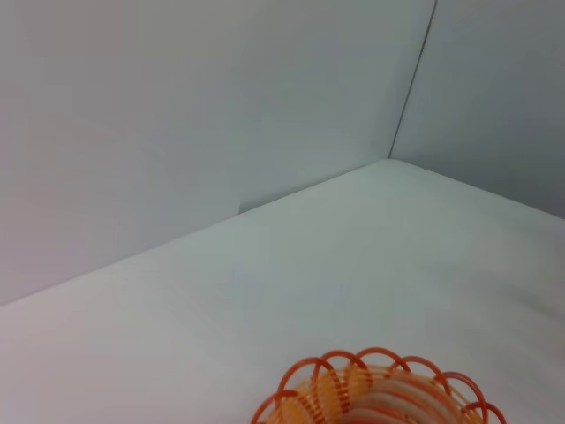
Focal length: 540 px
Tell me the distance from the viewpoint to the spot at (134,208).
About 46.9 centimetres.
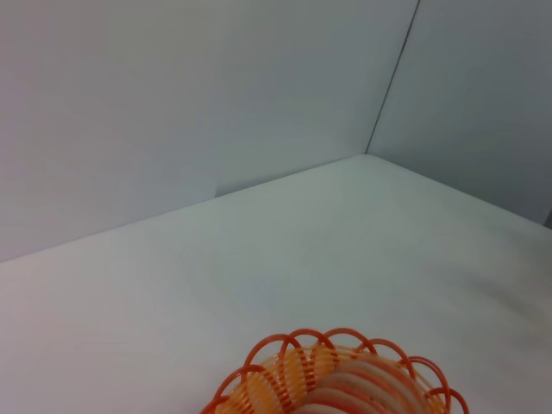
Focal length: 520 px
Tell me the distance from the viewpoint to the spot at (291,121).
About 65.5 centimetres.
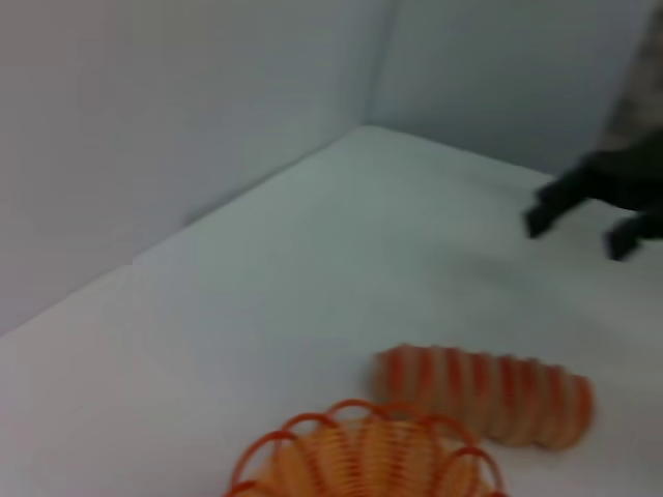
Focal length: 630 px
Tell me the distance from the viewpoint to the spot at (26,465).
About 34.5 centimetres.
